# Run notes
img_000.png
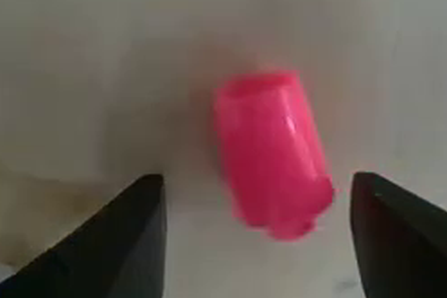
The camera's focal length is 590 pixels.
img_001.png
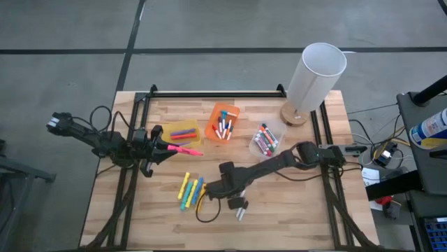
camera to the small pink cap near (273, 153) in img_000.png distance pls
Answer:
The small pink cap near (273, 153) in img_000.png sits 4.0 in from the camera.
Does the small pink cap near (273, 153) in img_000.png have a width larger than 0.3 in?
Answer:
Yep.
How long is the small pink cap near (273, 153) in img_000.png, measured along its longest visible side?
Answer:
Based on the photo, the length of the small pink cap near (273, 153) in img_000.png is estimated at 1.2 in.
